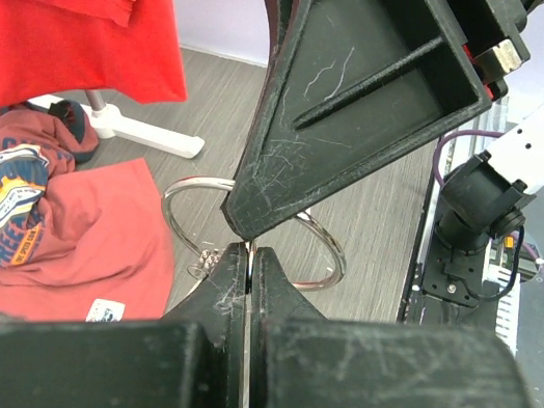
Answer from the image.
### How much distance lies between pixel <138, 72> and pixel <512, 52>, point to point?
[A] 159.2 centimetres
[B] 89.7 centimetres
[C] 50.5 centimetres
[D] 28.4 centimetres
C

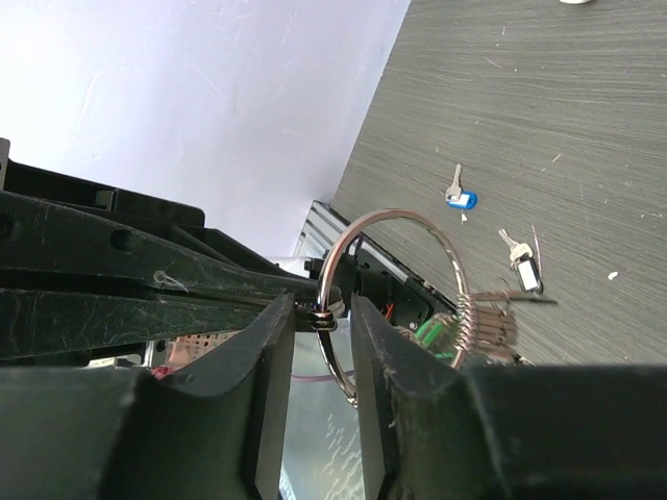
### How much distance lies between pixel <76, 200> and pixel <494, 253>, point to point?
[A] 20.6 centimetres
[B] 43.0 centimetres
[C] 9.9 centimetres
B

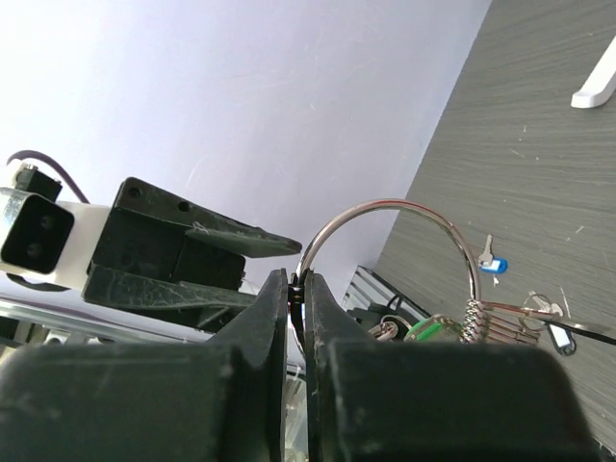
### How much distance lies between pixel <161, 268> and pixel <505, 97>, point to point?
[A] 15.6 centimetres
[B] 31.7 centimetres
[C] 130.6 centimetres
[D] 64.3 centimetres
D

